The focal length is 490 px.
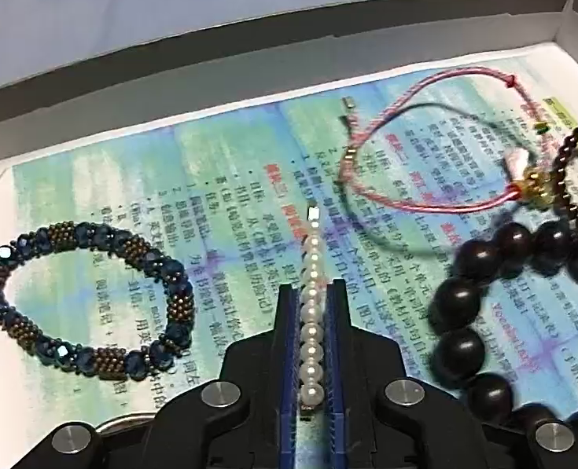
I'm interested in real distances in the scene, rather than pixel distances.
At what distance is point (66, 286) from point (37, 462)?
0.272 feet

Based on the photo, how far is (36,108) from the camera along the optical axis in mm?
149

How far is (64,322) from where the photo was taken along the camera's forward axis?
12.9 cm

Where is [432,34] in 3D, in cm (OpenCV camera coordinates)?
(5.9, -8.3, 18.3)

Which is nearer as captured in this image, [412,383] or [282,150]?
[412,383]

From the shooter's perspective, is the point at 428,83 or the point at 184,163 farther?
the point at 428,83

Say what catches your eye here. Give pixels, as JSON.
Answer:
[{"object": "blue beaded bracelet", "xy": [86, 299]}, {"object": "white pearl strand", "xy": [312, 276]}, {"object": "large black bead bracelet", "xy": [558, 338]}, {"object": "metal ring", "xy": [125, 423]}, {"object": "pink cord bracelet", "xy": [425, 150]}]

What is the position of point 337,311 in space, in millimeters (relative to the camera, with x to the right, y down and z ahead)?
(11, 17, 105)

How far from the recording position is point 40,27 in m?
0.209

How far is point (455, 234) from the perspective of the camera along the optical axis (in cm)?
14.8

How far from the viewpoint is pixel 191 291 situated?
134 mm

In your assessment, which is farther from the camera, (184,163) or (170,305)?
(184,163)

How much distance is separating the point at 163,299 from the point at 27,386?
48 mm

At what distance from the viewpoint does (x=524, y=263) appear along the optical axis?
5.42 inches

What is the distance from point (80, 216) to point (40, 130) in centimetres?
3.8

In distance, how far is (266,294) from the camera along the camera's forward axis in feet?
0.448

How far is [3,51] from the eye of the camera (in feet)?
0.648

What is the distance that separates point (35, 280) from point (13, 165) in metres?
0.052
